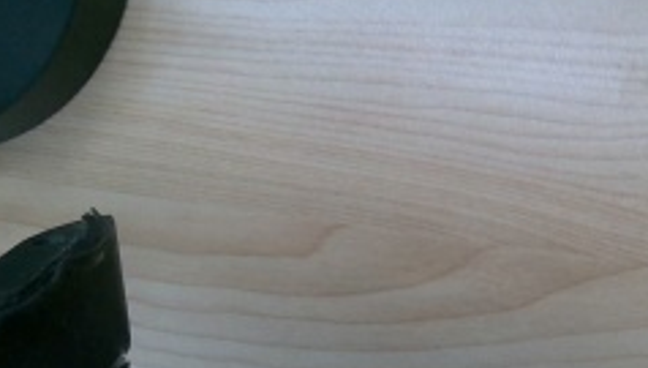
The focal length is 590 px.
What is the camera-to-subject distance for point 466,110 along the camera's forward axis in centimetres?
20.4

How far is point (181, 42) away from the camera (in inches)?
8.44

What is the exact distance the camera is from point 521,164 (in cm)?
20.3

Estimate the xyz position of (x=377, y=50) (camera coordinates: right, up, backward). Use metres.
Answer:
(0.019, 0.046, -0.206)

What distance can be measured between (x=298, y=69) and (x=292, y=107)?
0.013 metres

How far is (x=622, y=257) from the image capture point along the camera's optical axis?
201 mm

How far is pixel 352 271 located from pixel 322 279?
1.1 centimetres

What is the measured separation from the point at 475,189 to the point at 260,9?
98 millimetres

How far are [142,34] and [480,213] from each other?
0.135 m

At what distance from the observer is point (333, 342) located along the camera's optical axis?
0.215 m

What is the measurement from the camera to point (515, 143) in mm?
202

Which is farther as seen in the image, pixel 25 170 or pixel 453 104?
pixel 25 170

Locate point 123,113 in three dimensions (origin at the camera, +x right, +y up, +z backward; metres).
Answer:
(-0.071, 0.025, -0.219)

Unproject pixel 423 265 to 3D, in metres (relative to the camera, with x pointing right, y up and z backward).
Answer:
(0.036, -0.029, -0.209)

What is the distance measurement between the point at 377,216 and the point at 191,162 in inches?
2.73

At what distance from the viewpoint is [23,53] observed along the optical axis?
0.719ft

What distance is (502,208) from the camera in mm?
205

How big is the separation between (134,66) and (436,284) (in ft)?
0.436

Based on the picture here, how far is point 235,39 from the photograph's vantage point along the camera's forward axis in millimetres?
212

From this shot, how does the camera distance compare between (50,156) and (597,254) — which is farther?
(50,156)
